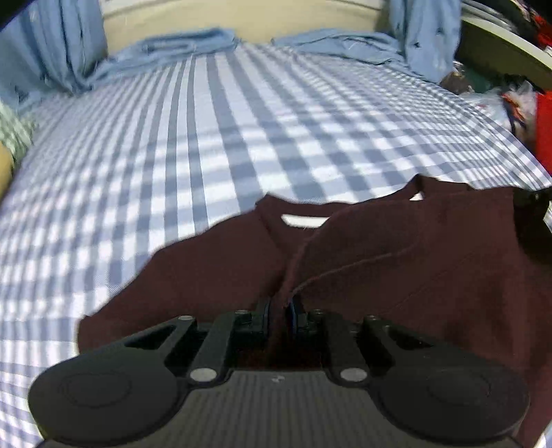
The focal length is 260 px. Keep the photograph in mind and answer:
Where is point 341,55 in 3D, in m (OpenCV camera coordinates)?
(0.220, -0.648, 0.710)

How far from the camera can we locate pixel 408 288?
185mm

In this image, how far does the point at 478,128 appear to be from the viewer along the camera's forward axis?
46.9 centimetres

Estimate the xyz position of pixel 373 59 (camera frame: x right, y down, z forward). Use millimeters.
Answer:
(337, -646, 702)

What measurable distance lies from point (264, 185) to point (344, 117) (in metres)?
0.233

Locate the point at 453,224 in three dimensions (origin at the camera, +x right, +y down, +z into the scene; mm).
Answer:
(179, -15, 219)

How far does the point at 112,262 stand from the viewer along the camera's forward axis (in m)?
0.213

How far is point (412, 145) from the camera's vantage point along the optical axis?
14.51 inches

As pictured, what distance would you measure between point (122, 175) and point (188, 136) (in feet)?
0.371

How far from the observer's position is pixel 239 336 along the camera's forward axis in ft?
0.309

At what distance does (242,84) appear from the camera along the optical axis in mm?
475

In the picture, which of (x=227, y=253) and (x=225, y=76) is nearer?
(x=227, y=253)

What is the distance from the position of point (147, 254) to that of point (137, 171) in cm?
14.1

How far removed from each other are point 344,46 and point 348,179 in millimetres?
790

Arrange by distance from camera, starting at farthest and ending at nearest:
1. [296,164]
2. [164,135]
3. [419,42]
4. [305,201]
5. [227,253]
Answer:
[419,42] → [164,135] → [296,164] → [305,201] → [227,253]

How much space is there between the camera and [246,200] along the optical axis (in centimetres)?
26.8

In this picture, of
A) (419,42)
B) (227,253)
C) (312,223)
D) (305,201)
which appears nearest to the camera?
(227,253)

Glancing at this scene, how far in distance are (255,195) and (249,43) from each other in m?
0.884

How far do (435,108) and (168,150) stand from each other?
2.101ft

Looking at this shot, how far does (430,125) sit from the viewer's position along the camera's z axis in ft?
1.423

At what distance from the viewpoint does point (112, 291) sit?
0.196 m

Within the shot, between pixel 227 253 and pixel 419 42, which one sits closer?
pixel 227 253

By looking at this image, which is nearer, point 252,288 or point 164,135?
point 252,288
